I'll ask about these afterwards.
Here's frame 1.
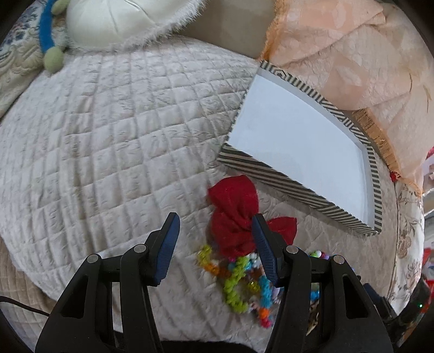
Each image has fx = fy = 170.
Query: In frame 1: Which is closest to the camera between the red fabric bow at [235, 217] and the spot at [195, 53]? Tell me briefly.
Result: the red fabric bow at [235, 217]
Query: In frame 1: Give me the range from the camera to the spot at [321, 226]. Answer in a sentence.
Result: It's roughly 19.1 centimeters from the lens.
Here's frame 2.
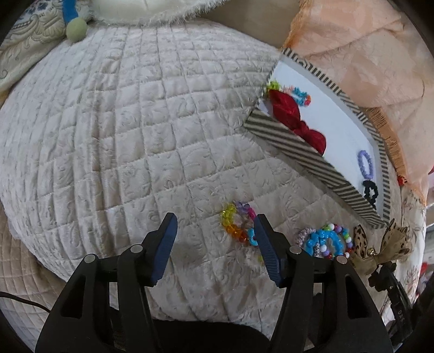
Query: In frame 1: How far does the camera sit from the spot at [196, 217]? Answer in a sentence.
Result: I'd estimate 15.9 centimeters.
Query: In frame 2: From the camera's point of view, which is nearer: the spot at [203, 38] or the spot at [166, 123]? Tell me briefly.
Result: Looks like the spot at [166, 123].
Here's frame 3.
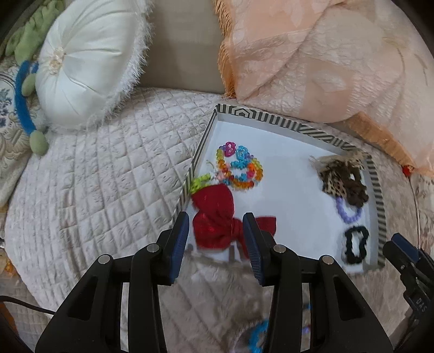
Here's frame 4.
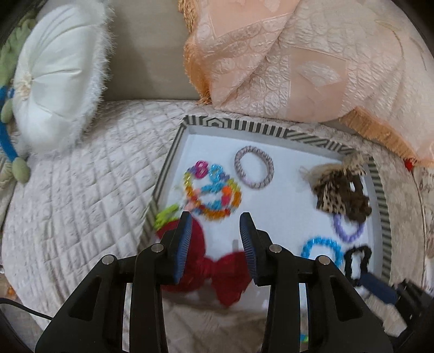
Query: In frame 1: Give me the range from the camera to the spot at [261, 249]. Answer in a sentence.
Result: Its depth is about 9.2 centimeters.
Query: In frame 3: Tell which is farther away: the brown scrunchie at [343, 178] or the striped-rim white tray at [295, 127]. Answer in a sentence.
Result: The more distant is the striped-rim white tray.
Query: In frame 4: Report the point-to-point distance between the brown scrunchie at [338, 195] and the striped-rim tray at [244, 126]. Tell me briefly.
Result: Roughly 16.4 centimeters.
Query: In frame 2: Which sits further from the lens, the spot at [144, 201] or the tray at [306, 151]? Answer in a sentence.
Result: It's the tray at [306, 151].
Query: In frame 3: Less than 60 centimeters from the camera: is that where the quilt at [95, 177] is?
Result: Yes.
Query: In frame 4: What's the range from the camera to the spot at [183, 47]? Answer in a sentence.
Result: The spot at [183, 47] sits about 23.4 centimeters away.
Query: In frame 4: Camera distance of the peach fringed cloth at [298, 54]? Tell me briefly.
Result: Close to 18.6 centimeters.
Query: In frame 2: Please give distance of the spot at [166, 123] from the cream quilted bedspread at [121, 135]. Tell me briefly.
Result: Roughly 4.8 centimeters in a straight line.
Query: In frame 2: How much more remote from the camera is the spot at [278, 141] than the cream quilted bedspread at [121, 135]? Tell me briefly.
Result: 2.6 centimeters.
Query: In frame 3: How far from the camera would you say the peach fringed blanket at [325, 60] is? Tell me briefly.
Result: Looks like 20.1 centimeters.
